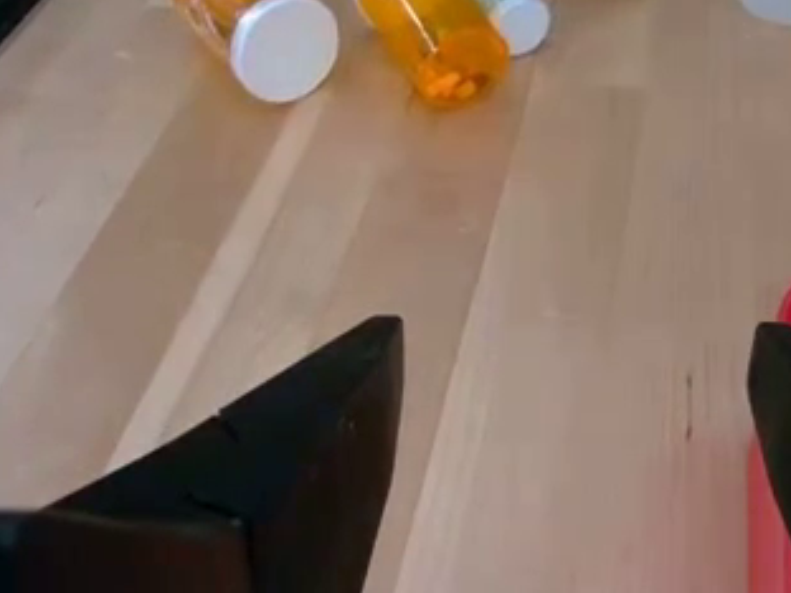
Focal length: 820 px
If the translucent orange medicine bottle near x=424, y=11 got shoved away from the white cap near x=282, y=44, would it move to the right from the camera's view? Yes.
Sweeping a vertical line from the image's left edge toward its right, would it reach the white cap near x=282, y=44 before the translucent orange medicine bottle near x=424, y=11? Yes.
